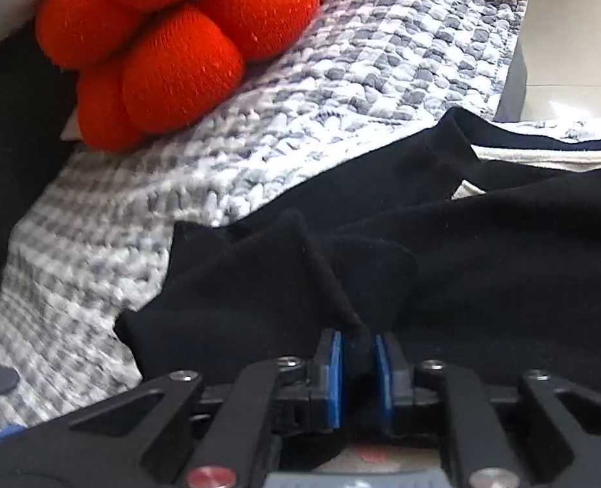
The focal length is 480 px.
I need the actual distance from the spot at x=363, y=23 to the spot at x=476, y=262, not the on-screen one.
Approximately 34.0 cm.
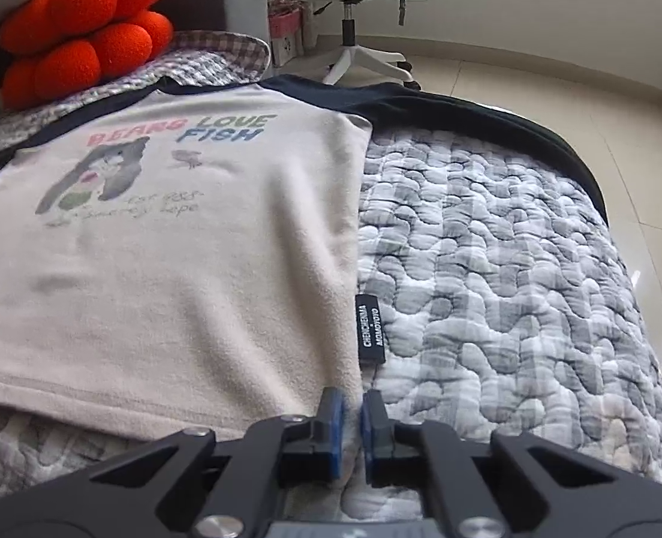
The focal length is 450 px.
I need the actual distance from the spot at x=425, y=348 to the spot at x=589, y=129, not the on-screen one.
Approximately 165.5 cm.
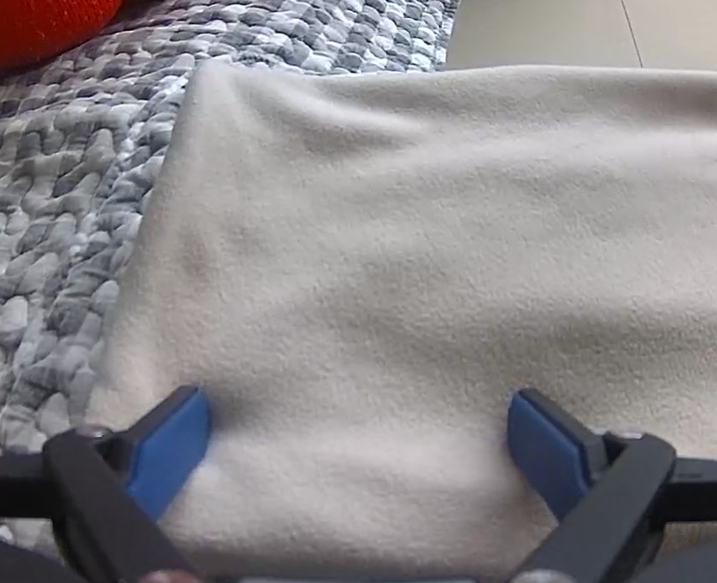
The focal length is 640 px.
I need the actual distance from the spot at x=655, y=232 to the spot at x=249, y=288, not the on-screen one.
Approximately 12.6 cm.
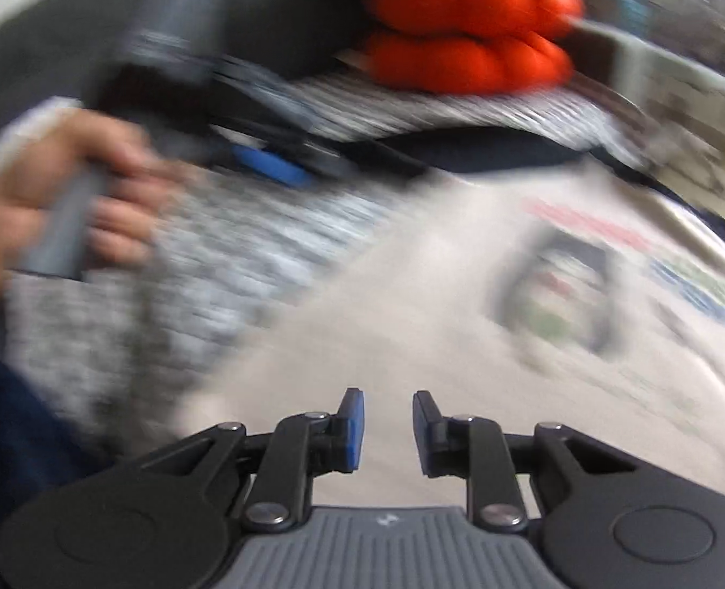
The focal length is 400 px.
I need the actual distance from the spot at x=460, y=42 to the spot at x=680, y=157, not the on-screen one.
Approximately 137.7 cm.
